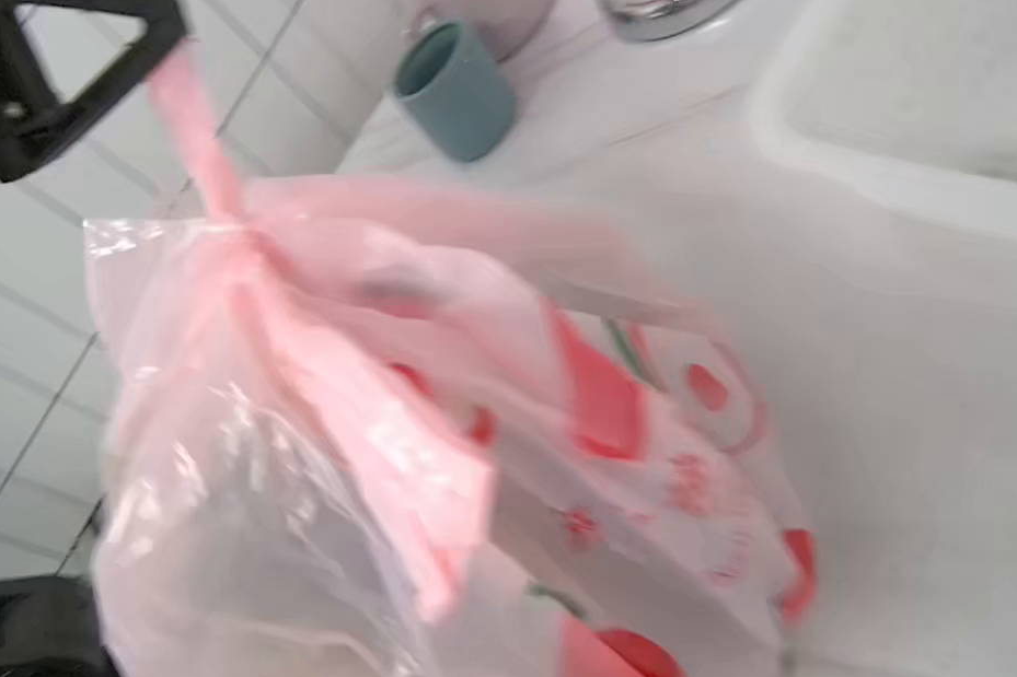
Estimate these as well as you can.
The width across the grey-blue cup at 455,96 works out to 7.3 centimetres.
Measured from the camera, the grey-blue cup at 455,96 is 54.2 centimetres away.
